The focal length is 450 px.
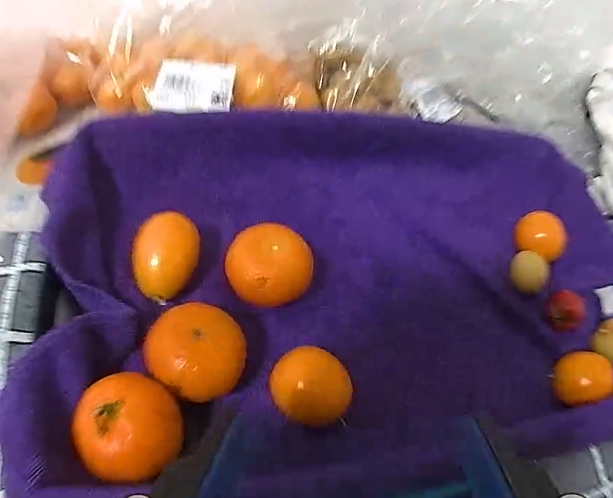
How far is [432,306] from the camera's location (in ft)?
0.747

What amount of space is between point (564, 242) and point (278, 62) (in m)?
0.243

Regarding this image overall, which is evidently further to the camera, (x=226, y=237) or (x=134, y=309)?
(x=226, y=237)

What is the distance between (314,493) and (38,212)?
218mm

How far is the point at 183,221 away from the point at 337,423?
117 mm

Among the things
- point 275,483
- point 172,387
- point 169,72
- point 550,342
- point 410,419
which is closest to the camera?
point 275,483

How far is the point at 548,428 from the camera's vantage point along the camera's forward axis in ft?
0.522

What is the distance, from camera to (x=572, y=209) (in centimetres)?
27.3

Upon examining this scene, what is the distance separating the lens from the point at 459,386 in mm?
200

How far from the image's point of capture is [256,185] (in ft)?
0.872

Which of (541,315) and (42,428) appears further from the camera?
(541,315)

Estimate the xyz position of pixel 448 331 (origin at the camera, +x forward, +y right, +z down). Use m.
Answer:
(0.219, 0.073, 0.042)

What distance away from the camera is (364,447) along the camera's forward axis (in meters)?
0.176

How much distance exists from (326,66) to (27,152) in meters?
0.233

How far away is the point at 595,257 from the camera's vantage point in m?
0.249

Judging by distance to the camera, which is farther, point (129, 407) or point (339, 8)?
point (339, 8)

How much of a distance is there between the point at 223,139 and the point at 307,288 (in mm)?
105

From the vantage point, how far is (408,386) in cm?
19.7

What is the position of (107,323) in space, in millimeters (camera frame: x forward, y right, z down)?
(178, -86, 29)

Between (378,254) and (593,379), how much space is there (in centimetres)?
13.5

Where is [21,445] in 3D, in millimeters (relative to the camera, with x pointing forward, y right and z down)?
(125, -104, 65)

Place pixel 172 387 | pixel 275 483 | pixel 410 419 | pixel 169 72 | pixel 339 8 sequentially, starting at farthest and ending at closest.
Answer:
pixel 339 8 > pixel 169 72 > pixel 410 419 > pixel 172 387 > pixel 275 483

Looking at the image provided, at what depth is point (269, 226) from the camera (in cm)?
20.9
